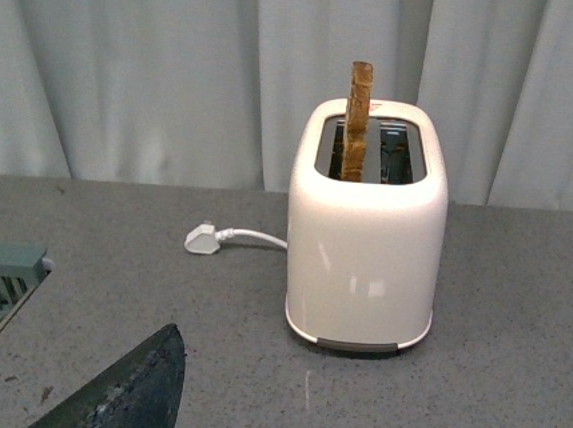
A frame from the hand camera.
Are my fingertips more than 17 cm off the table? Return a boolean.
true
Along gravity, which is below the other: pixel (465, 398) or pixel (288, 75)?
pixel (465, 398)
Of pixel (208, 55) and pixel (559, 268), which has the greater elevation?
pixel (208, 55)
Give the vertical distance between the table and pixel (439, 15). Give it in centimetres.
24.1
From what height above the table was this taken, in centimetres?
34.9
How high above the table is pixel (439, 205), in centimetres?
15.1
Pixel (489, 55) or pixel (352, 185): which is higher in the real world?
pixel (489, 55)
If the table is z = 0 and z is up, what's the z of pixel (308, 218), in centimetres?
13.9
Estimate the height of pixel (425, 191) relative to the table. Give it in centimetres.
16.2
